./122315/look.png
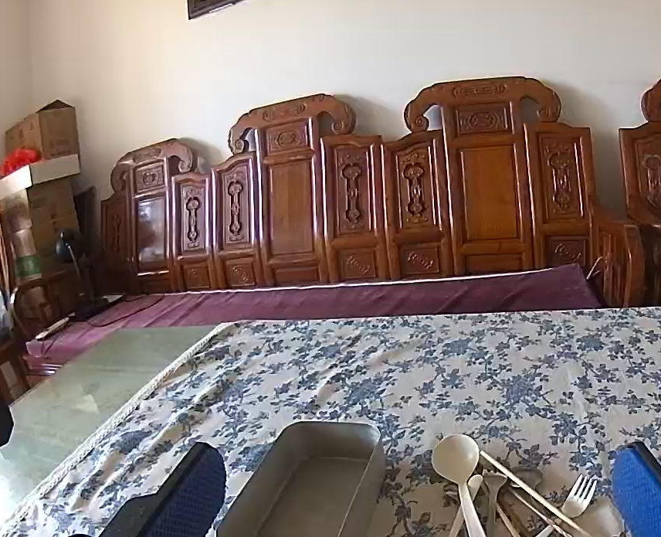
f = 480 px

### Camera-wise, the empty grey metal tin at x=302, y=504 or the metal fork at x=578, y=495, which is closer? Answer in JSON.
{"result": "metal fork"}

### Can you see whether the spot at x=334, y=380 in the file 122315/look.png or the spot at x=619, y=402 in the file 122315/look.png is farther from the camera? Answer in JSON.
{"result": "spot at x=334, y=380 in the file 122315/look.png"}

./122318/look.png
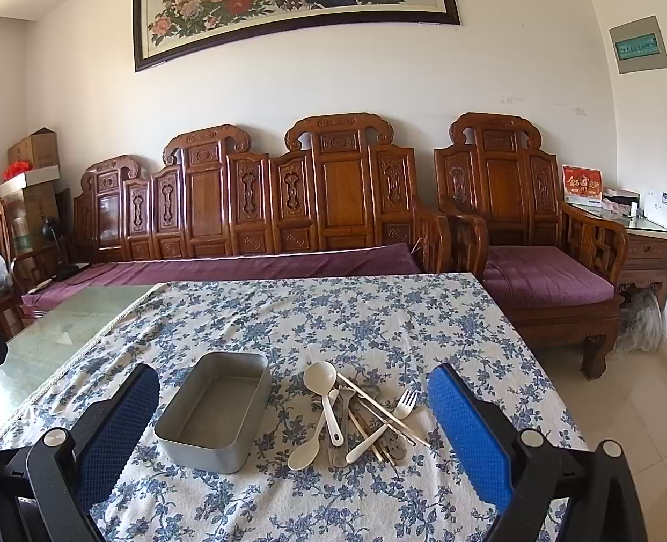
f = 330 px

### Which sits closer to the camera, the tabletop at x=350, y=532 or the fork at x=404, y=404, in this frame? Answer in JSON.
{"result": "tabletop"}

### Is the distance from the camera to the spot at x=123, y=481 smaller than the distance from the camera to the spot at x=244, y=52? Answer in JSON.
{"result": true}

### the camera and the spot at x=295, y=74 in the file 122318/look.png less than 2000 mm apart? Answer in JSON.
{"result": true}

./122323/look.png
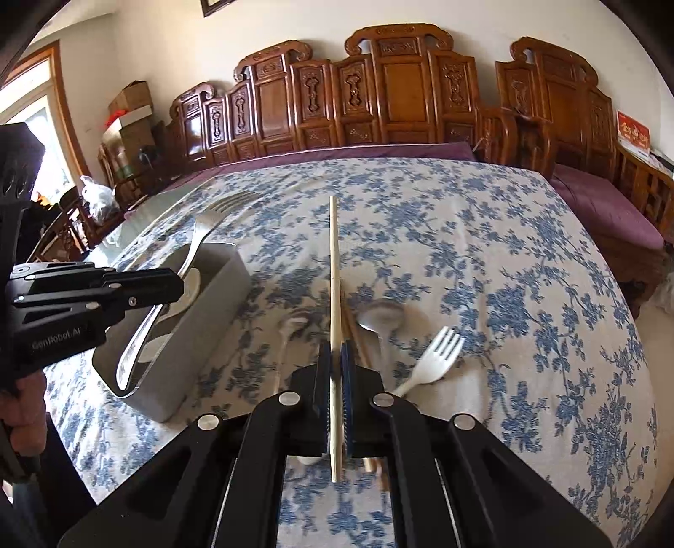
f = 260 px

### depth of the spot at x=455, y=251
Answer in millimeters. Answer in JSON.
{"result_mm": 288}

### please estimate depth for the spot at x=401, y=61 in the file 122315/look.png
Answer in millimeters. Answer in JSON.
{"result_mm": 1563}

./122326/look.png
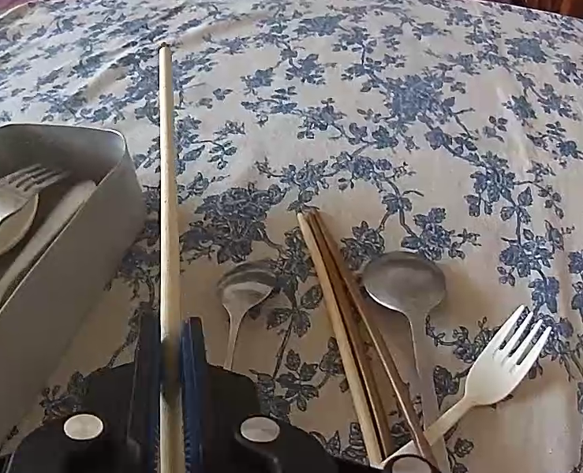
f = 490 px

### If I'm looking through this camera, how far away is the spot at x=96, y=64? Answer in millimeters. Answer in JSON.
{"result_mm": 464}

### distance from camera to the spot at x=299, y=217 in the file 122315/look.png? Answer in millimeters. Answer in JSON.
{"result_mm": 1748}

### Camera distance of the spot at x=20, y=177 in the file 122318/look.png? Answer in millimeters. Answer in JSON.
{"result_mm": 1284}

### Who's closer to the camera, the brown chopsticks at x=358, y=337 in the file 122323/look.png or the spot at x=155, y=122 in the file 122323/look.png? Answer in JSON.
{"result": "brown chopsticks at x=358, y=337 in the file 122323/look.png"}

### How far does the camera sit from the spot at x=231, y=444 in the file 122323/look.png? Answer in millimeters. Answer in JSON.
{"result_mm": 67}

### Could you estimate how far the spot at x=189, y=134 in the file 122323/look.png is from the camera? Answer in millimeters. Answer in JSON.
{"result_mm": 1439}

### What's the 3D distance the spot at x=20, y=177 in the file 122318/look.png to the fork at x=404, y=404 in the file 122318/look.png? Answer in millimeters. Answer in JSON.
{"result_mm": 2321}

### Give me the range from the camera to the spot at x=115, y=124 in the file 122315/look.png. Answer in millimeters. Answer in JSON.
{"result_mm": 2086}

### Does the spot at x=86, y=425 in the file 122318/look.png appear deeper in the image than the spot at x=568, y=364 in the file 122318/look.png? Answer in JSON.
{"result": false}

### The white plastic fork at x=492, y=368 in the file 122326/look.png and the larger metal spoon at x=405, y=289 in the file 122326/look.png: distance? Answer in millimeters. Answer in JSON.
{"result_mm": 61}

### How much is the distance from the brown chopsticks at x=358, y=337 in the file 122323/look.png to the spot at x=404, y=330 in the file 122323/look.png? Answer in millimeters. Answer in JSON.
{"result_mm": 42}

